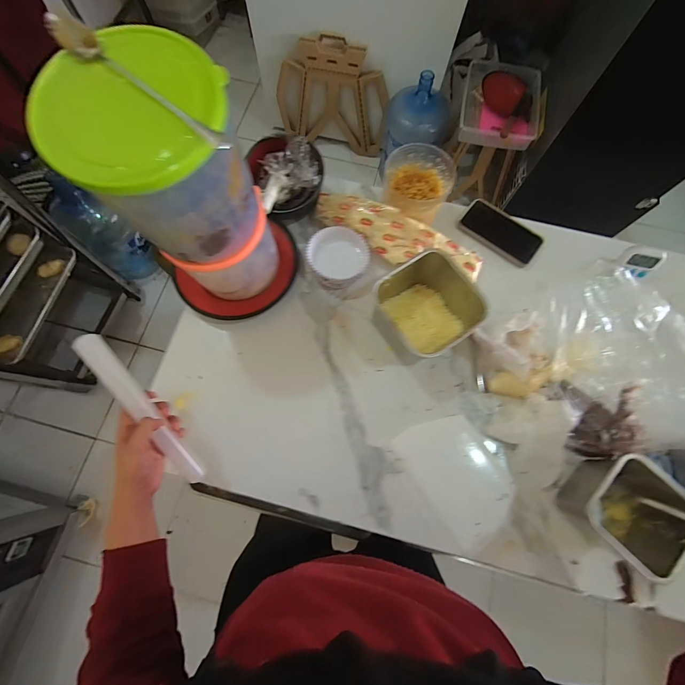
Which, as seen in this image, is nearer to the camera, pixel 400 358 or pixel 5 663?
pixel 400 358

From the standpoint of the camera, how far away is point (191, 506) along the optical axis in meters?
1.242

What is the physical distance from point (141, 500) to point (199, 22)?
2562mm

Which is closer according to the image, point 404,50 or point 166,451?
point 166,451

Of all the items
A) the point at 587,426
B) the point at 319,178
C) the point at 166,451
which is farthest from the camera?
the point at 319,178

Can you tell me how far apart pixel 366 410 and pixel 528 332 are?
0.979ft

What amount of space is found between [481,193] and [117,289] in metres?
1.680

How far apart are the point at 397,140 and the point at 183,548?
1849 mm

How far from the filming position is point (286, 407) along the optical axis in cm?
52.4

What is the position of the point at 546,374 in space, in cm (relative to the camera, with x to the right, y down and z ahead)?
(31.9, 5.0, 49.7)

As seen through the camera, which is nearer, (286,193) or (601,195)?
(286,193)

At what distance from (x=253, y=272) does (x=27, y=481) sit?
154.2cm

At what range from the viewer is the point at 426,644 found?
0.206m

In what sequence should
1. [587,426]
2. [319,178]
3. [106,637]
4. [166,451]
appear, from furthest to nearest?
[319,178] > [587,426] > [166,451] > [106,637]

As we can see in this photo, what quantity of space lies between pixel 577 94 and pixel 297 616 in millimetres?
1573

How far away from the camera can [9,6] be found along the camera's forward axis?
1306 mm

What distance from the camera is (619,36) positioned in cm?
92.3

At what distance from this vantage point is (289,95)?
1499 millimetres

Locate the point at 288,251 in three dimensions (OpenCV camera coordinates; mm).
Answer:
(-96, -161, 562)

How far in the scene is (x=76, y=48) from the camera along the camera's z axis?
0.276 m

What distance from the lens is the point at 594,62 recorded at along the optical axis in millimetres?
1013

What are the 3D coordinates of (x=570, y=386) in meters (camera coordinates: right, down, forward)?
(0.343, 0.066, 0.478)

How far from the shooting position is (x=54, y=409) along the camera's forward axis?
4.597ft
